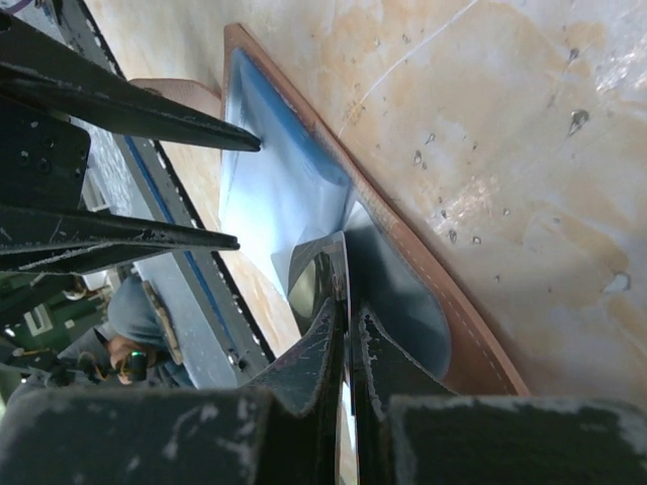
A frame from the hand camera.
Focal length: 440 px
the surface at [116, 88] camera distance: 14.4 cm
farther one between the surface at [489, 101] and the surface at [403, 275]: the surface at [403, 275]
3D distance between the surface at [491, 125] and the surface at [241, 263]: 21.6 cm
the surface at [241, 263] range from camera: 28.0 cm
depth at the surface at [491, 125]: 8.5 cm
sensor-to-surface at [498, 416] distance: 3.1 cm
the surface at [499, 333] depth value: 10.5 cm
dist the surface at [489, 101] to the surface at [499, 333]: 5.6 cm
